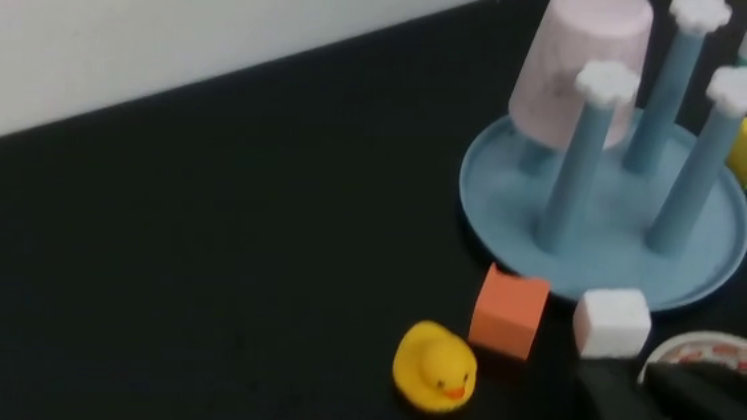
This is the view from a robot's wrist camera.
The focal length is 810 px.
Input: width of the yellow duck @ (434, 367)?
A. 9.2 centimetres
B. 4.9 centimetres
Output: B
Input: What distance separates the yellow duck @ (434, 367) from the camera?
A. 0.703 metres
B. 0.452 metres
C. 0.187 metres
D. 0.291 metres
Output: B
